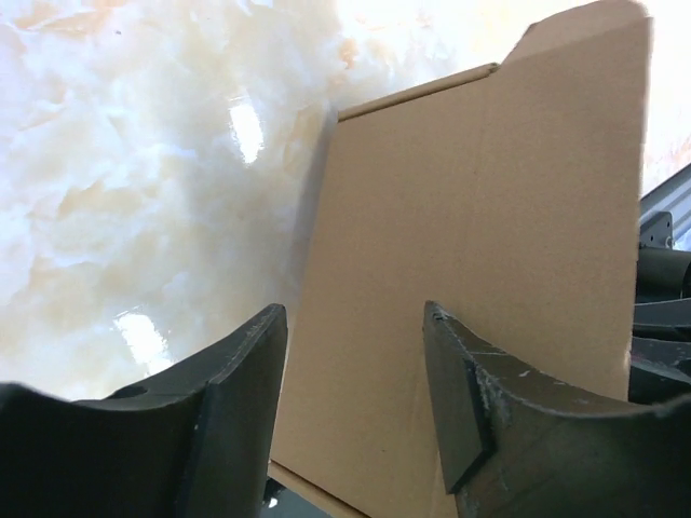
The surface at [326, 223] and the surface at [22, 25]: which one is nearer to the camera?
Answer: surface at [22, 25]
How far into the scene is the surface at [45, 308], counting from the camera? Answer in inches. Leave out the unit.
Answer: 7
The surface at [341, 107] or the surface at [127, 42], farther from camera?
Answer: surface at [341, 107]
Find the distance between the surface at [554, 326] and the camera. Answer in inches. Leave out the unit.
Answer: 5
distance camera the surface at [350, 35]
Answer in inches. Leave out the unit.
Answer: 9
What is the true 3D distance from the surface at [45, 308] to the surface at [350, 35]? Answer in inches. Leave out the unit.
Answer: 8
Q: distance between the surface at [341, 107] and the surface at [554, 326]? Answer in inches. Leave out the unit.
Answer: 7
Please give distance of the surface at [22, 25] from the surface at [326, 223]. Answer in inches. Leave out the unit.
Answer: 6
